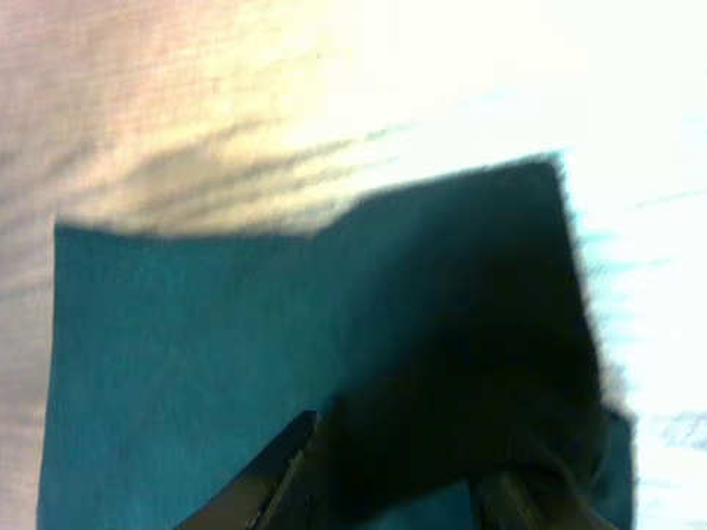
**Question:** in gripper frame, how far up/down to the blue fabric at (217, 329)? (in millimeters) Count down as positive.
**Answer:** +25

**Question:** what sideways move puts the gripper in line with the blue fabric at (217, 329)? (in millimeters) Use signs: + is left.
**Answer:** +67

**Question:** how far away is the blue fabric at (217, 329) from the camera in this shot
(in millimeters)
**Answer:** 178

